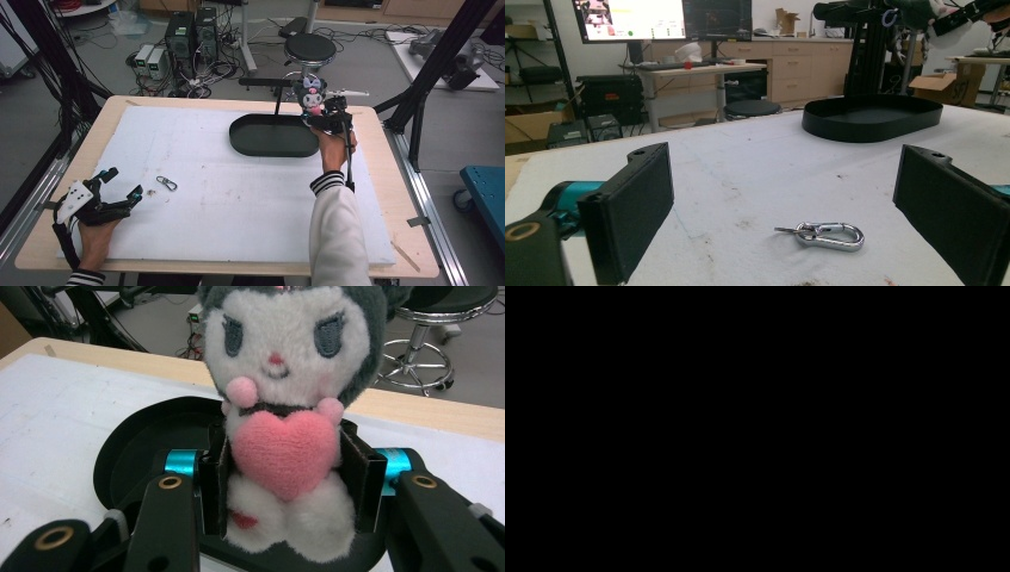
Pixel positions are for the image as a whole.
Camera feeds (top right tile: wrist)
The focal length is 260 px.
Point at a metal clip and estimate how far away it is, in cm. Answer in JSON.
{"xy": [829, 234], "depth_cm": 19.7}
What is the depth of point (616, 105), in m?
2.399
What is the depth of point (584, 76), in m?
2.253
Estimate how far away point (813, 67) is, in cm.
307.1
